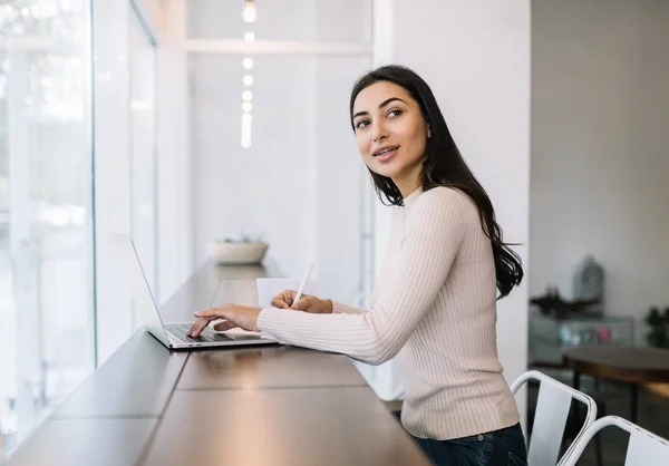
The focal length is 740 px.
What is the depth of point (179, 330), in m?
1.569
